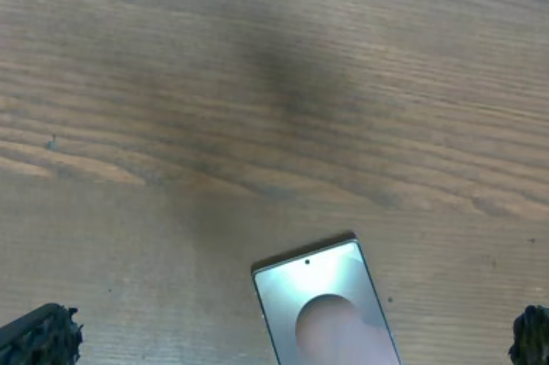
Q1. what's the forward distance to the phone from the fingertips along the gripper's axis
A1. 14.3 cm.

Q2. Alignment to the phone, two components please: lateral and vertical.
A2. 2.3 cm right, then 16.0 cm down.

